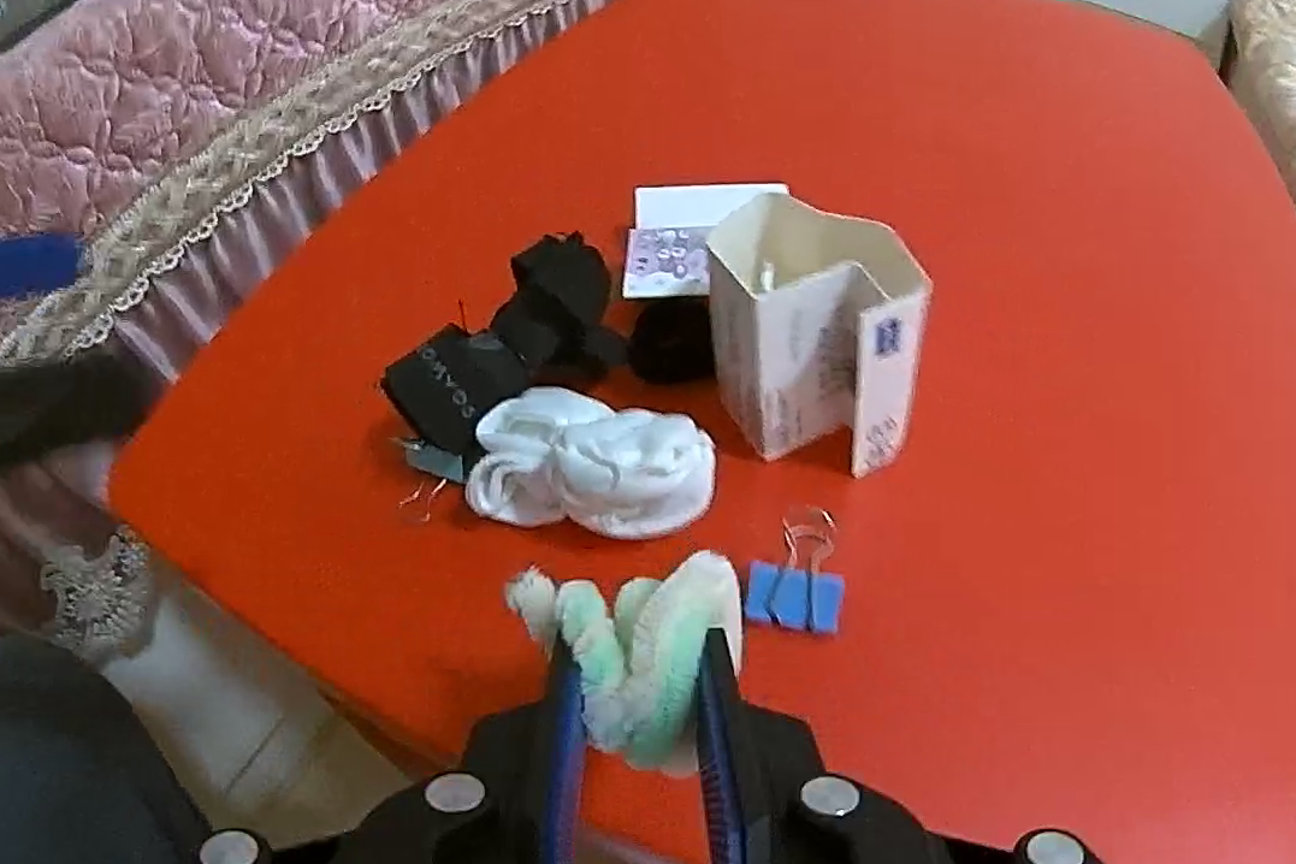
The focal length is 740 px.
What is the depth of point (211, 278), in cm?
37.4
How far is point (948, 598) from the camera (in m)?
0.195
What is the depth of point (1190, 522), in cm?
19.4
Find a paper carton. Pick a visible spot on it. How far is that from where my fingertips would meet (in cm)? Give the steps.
Where the fingertips would meet: pixel (638, 679), depth ≈ 12.9 cm
Paper carton: pixel (816, 299), depth ≈ 19.1 cm
Ahead = object depth - fingertip depth = 19.1 - 12.9 = 6.2 cm
Right of the fingertips ≈ 4.8 cm
Down from the fingertips ≈ -8.3 cm
Total distance = √(ahead² + right² + down²) = √(6.2² + 4.8² + (-8.3)²) = 11.4 cm
